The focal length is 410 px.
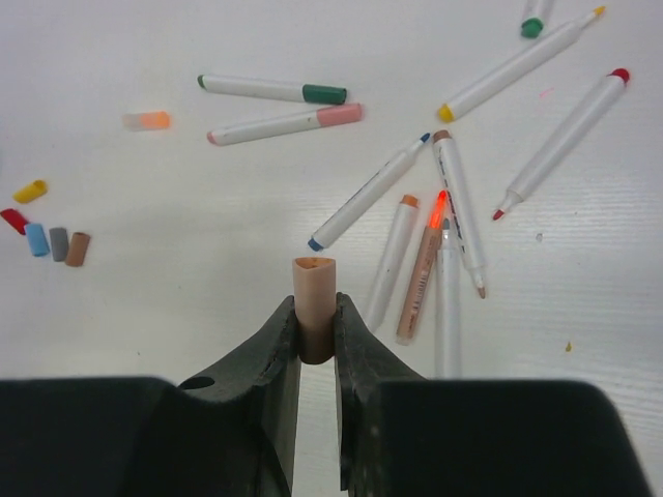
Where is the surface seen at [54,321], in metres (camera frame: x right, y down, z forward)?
(-0.257, 0.065, 0.373)

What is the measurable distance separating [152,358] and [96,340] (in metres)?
0.061

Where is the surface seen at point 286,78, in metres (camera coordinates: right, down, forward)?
(-0.035, -0.130, 0.306)

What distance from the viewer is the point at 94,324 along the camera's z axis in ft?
1.180

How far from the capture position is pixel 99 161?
14.13 inches

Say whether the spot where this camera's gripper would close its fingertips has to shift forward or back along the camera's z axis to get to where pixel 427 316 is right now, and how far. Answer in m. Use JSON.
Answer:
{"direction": "forward", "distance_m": 0.127}

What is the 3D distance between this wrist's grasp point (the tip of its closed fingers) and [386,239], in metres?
0.144

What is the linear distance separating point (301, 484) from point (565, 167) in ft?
0.931

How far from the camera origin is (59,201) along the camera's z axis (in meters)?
0.373

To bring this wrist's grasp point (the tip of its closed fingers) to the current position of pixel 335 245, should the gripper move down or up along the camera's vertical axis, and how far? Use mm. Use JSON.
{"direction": "up", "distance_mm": 23}

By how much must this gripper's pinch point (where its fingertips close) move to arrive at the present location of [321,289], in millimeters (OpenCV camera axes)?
(2, -8, -28)

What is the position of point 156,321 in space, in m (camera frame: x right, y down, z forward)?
(-0.147, 0.059, 0.340)

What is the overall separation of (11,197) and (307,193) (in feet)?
0.999

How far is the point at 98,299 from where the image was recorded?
0.358m

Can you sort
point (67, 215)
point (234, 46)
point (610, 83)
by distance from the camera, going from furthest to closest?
point (67, 215)
point (234, 46)
point (610, 83)

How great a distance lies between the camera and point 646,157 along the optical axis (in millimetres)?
238

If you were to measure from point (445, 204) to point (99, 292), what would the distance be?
30.1cm

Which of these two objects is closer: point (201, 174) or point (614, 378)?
point (614, 378)

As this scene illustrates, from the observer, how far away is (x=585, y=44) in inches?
9.76

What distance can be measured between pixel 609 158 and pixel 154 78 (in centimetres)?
34.4

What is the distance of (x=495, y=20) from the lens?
10.36 inches

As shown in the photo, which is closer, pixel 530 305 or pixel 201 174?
pixel 530 305

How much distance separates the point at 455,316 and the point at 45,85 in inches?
16.42

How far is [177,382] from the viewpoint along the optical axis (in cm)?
33.4

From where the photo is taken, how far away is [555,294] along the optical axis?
0.252m

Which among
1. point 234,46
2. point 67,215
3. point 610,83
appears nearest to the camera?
point 610,83
